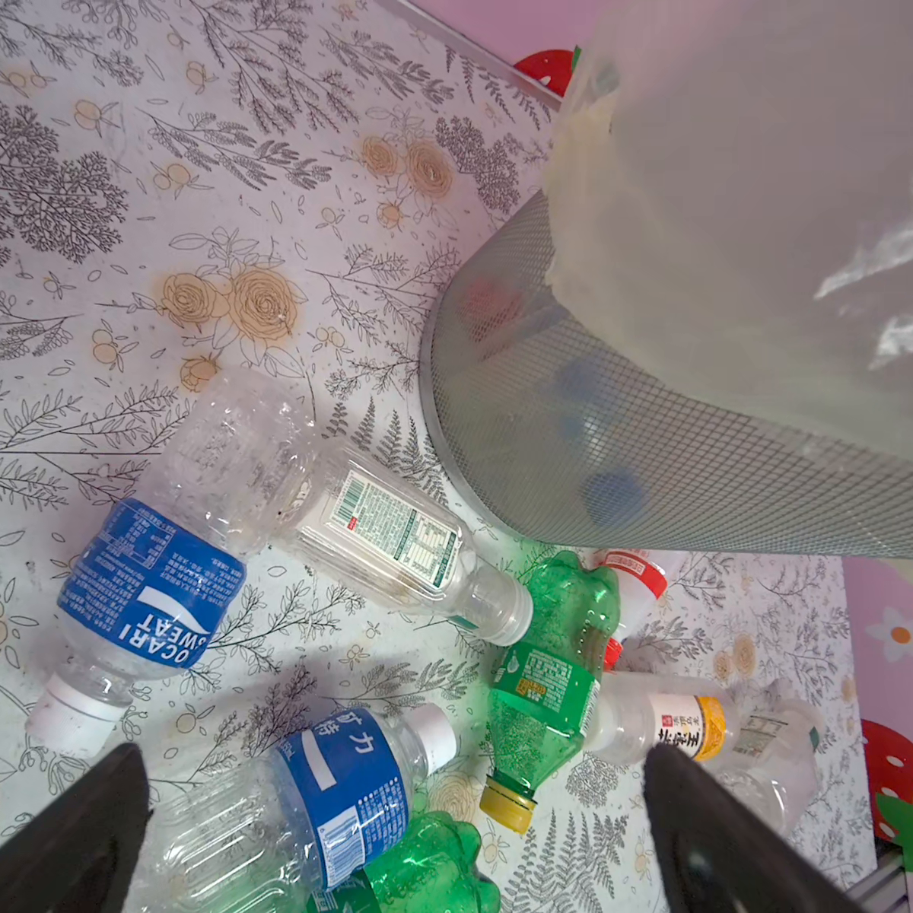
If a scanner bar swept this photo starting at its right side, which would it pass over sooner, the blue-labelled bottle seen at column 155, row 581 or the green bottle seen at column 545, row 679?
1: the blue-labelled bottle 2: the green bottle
2
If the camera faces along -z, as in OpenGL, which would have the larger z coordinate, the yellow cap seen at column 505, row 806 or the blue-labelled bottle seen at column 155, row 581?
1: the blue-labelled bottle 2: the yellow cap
1
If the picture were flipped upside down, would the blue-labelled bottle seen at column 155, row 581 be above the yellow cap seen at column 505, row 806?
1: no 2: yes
1
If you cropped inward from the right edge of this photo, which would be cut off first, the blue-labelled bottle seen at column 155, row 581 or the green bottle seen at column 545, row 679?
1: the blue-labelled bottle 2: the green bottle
2
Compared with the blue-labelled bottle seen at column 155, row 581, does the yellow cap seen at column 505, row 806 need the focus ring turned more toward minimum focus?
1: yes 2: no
2
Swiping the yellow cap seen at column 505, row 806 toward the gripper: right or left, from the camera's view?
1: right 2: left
2
